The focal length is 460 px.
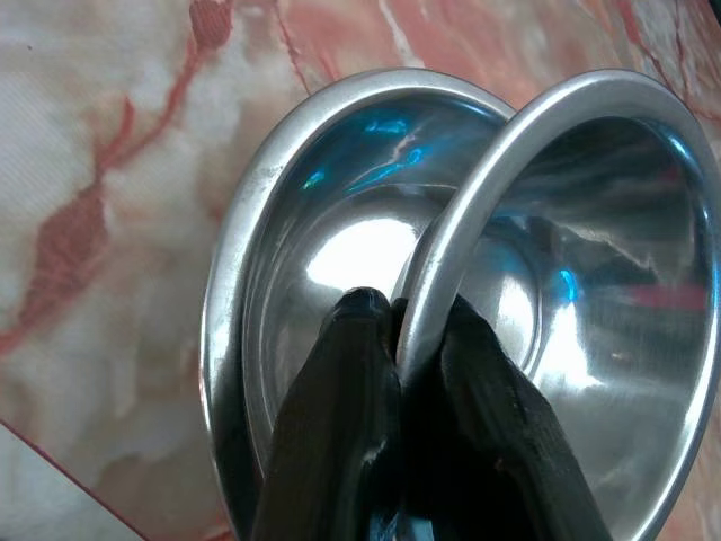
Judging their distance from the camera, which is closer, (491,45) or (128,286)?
(128,286)

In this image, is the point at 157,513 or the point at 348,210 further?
the point at 348,210

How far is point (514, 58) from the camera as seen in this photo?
27.6 cm

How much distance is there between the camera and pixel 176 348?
4.98 inches

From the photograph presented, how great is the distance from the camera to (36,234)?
4.52 inches

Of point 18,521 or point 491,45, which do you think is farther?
point 491,45

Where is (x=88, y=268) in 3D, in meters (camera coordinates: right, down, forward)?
(-0.072, -0.001, 0.119)

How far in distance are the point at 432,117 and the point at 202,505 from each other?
0.401 feet

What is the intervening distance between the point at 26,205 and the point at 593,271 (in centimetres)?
16.4

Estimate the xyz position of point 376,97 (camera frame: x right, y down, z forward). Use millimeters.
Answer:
(3, -42, 112)

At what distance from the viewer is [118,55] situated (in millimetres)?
138

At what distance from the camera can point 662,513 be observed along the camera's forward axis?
13.6cm

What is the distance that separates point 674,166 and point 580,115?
4.7 cm

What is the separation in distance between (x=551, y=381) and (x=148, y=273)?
0.134m

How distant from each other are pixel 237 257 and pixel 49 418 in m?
0.063

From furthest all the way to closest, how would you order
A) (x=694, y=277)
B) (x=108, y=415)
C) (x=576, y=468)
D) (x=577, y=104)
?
(x=694, y=277)
(x=108, y=415)
(x=577, y=104)
(x=576, y=468)

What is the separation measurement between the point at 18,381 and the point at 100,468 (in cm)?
2.8

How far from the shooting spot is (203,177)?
143 mm

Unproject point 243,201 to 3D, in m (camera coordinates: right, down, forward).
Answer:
(-0.025, -0.014, 0.094)

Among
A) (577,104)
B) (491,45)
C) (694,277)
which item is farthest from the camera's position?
(491,45)

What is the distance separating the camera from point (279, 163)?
0.095 metres

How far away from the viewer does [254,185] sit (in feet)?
0.309

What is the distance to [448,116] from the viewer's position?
13.1cm
